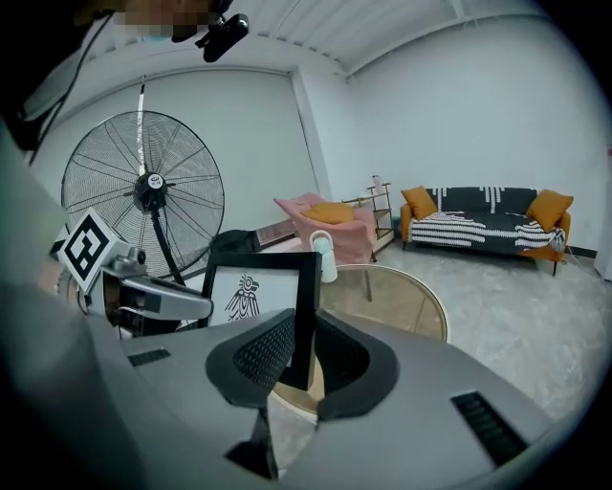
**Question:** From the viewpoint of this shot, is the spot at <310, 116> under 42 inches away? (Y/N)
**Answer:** N

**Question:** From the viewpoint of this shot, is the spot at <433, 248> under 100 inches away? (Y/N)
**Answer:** Y

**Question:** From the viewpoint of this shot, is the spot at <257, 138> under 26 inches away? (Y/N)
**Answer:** N

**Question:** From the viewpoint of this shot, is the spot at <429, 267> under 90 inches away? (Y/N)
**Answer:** Y

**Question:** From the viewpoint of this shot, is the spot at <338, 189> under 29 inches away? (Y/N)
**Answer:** N

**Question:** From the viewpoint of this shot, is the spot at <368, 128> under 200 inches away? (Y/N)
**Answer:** Y

